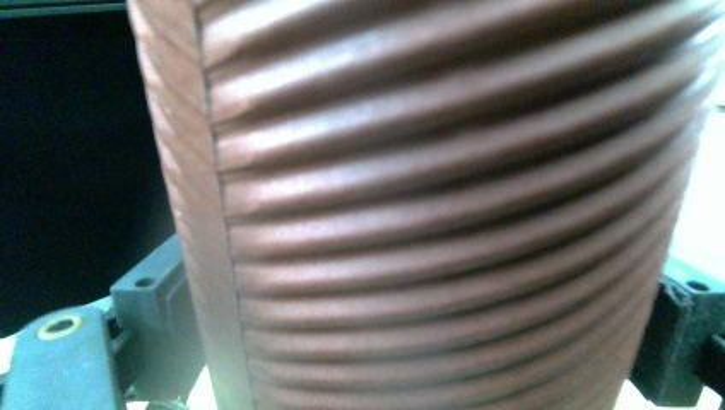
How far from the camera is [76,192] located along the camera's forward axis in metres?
1.03

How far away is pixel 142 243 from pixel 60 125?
410 mm

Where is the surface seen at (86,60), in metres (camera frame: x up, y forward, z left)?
(0.364, 0.931, 0.696)

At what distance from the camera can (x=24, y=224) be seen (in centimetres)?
98.7

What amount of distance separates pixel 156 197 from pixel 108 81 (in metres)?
0.36

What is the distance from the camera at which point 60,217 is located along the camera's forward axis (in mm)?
1029

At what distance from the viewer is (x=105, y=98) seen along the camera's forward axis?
0.99 metres

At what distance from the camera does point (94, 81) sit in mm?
959

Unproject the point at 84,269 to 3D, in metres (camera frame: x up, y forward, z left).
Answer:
(-0.195, 1.111, 0.835)

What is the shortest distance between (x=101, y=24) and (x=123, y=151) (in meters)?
0.33

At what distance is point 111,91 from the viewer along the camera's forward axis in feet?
3.25

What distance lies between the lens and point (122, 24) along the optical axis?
3.101 ft

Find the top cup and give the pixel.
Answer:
(445, 197)

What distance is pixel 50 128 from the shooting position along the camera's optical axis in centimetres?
94.2

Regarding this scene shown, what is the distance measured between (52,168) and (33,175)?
0.04 m
